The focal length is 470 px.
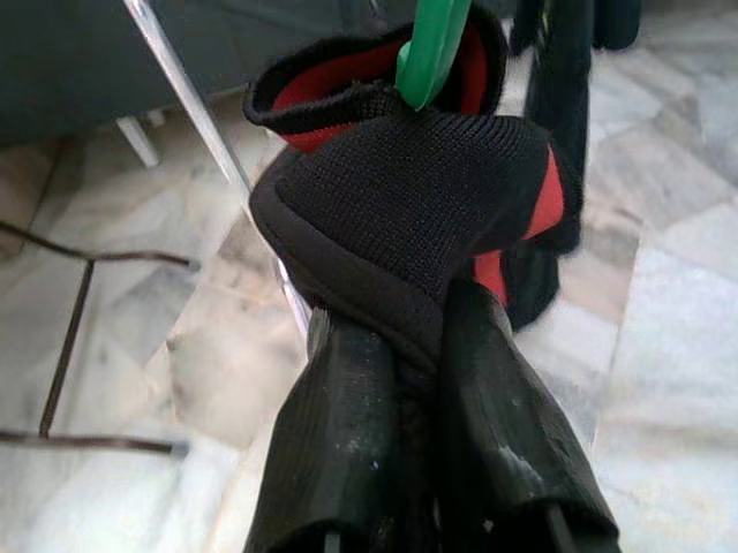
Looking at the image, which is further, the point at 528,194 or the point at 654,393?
the point at 654,393

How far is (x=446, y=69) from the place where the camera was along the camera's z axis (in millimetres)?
74

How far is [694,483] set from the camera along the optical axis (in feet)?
2.349

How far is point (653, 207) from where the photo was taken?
1047 millimetres

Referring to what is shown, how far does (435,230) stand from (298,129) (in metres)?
0.031

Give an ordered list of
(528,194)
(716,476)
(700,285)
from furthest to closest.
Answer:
(700,285) → (716,476) → (528,194)

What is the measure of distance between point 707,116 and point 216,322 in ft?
4.384

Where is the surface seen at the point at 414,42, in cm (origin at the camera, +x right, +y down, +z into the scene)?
(0.6, -3.6, 7.1)

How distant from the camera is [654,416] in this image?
30.83 inches

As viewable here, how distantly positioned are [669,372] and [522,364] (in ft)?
3.040

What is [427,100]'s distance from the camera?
77 millimetres

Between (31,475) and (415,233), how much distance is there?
3.587 ft

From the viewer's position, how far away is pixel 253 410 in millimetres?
882

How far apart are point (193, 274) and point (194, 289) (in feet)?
0.157

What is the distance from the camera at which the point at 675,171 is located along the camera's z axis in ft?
3.628

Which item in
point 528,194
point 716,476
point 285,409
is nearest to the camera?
point 285,409

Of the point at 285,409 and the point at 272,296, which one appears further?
the point at 272,296

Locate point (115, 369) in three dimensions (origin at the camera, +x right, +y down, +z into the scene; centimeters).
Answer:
(-54.6, 19.8, 98.4)

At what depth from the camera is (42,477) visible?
862 millimetres

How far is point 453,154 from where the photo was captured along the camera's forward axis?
76mm

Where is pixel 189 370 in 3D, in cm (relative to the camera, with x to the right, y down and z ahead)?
(-37.7, 19.4, 95.5)

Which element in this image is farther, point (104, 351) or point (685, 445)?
point (104, 351)

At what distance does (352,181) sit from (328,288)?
17 mm
